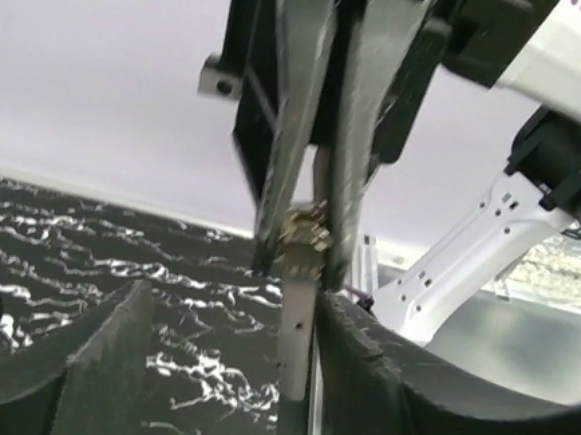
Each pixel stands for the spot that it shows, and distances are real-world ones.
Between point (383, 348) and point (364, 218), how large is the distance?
0.787 metres

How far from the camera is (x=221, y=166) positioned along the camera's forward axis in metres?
0.828

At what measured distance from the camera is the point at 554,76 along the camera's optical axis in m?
0.343

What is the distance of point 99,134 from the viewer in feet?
2.639

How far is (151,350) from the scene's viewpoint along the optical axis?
109 mm

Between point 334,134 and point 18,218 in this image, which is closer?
point 334,134

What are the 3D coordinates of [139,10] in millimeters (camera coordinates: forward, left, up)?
(682, 200, 275)

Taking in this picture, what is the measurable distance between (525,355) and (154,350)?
2.538 feet

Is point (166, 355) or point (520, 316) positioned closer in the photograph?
point (166, 355)

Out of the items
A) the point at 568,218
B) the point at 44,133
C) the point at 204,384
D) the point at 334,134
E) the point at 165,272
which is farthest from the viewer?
the point at 44,133

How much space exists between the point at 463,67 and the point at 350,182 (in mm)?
190

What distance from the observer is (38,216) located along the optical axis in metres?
0.738

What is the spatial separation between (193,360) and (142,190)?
1.153ft

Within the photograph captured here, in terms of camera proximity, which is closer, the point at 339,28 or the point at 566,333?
the point at 339,28

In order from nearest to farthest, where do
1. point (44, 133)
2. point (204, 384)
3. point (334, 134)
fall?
point (334, 134) → point (204, 384) → point (44, 133)

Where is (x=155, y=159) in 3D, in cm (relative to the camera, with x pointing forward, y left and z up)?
(82.7, 21.7, 9.2)

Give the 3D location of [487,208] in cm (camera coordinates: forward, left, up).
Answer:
(49.9, -18.1, 0.8)

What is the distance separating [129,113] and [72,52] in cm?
11.5

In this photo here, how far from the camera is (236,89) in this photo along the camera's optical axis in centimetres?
19.4

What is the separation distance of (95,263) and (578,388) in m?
0.691

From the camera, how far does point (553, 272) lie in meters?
0.938

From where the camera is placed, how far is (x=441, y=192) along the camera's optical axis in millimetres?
836

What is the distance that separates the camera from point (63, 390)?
0.071 m
